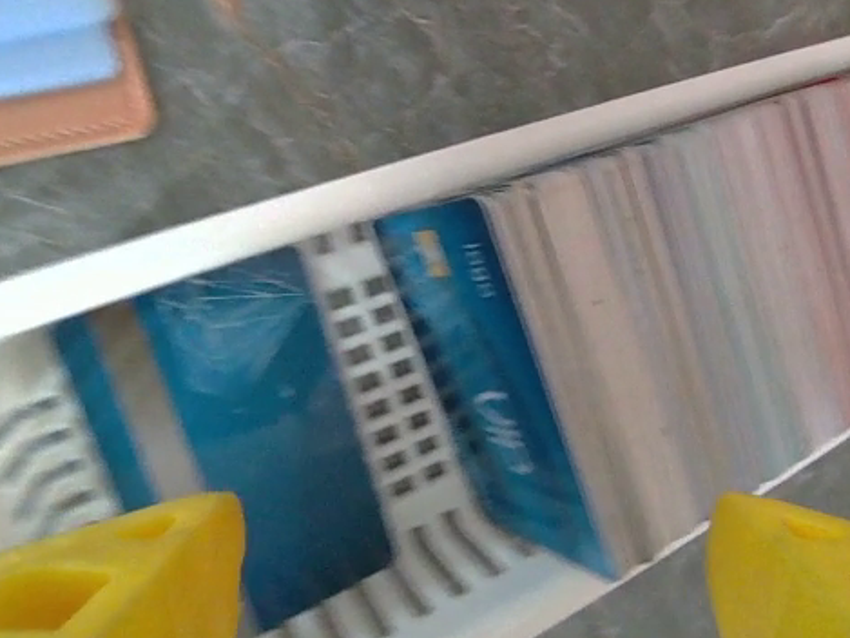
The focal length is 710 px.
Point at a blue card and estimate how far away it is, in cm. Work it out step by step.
Pixel: (473, 361)
Endpoints: (425, 209), (549, 548)
Apparent span = sqrt((549 - 425)^2 + (548 - 209)^2) = 361 px
Actual span ≈ 8.3 cm
Depth = focal length * actual span / apparent span = 710 * 8.3 / 361 = 16.3 cm
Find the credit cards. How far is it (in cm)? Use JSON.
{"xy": [742, 303], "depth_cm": 15.9}
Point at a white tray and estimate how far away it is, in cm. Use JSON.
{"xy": [488, 164], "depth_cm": 15.0}
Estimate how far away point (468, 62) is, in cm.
19.3
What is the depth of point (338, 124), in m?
0.178
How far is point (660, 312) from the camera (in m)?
0.149
